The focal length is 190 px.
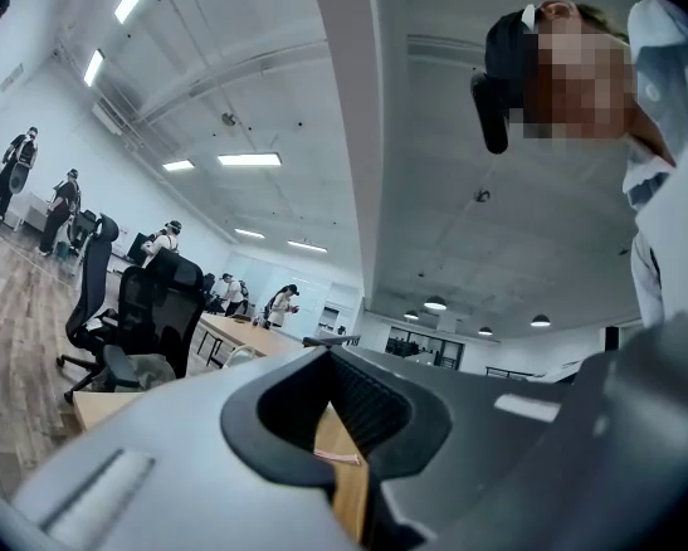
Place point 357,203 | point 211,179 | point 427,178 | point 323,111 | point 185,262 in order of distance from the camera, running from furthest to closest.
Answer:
point 211,179, point 427,178, point 323,111, point 357,203, point 185,262

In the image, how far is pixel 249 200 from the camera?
505.7cm

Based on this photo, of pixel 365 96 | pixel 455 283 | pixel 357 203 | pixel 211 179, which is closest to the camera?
pixel 365 96

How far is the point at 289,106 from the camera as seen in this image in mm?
2110

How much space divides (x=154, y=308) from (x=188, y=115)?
4178 millimetres

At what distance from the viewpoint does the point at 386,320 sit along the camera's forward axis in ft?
22.309

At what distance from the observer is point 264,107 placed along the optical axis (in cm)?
214.2

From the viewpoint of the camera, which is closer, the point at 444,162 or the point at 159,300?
the point at 159,300

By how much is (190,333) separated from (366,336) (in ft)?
20.258

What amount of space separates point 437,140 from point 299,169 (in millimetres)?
2646

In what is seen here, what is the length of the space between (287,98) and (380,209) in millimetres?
2256

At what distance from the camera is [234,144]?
297.4 centimetres

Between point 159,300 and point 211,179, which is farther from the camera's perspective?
point 211,179

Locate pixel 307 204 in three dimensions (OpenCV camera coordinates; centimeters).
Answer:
(-94.1, -185.1, 461.5)

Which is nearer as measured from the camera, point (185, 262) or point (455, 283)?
point (185, 262)

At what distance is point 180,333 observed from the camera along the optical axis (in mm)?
867

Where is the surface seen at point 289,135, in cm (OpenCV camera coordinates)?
(-91.2, -243.5, 266.3)

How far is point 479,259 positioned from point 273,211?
5.968 meters

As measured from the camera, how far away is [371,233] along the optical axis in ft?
6.990

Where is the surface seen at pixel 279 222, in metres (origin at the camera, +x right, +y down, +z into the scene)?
(-2.174, -1.801, 5.982)

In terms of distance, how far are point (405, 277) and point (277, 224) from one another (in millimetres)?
4640

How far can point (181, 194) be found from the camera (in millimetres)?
4020

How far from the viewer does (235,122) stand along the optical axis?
1.710 meters
